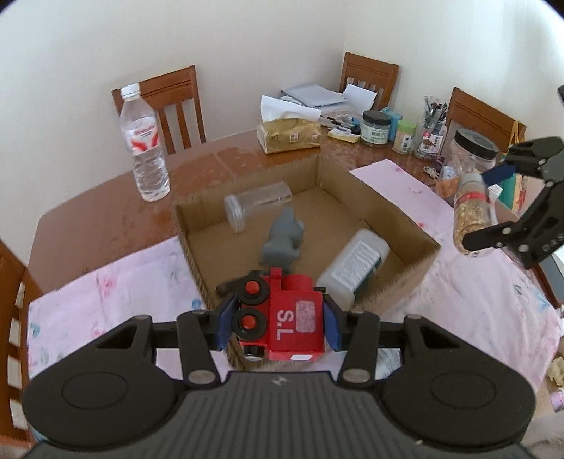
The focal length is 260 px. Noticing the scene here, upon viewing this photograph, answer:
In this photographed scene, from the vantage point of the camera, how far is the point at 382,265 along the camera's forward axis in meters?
0.322

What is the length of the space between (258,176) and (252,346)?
28.7 centimetres

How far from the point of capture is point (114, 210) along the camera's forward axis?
443 millimetres

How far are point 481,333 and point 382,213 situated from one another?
219 mm

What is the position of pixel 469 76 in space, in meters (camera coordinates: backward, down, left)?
(-0.739, -0.691, -0.817)

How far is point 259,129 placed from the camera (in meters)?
0.558

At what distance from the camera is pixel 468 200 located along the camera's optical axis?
7.64 inches

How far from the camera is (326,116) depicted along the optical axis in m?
0.702

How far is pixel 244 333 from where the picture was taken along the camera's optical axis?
12.5 cm

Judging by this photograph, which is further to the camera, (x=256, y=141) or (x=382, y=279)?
(x=256, y=141)

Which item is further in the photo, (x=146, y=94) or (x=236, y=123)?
(x=236, y=123)

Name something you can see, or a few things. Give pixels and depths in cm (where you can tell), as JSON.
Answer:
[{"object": "clear empty jar", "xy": [256, 205]}, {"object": "open cardboard box", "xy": [398, 226], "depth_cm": 31.1}, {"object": "red toy train", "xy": [294, 318], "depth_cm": 13.0}, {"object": "white bottle", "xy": [354, 268], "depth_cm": 24.4}]

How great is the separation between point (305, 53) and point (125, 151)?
1.087 metres

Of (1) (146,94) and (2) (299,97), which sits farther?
(2) (299,97)

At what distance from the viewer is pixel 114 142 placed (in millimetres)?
975

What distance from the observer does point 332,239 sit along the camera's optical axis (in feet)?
1.181

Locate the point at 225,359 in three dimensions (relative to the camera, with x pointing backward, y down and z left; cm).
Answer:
(-25.5, 12.9, 5.7)

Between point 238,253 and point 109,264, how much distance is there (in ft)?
0.674
